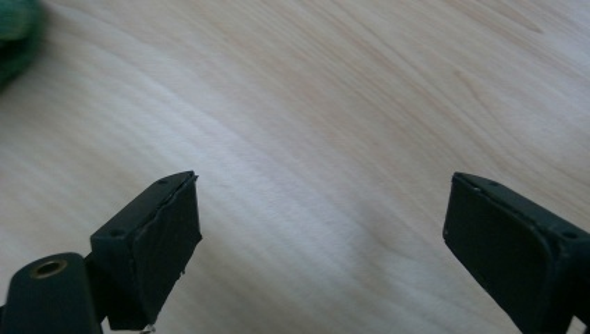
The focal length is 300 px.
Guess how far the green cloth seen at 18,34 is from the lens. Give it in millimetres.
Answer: 134 mm
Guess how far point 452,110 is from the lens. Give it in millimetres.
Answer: 154 mm
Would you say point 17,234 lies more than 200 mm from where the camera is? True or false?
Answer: false
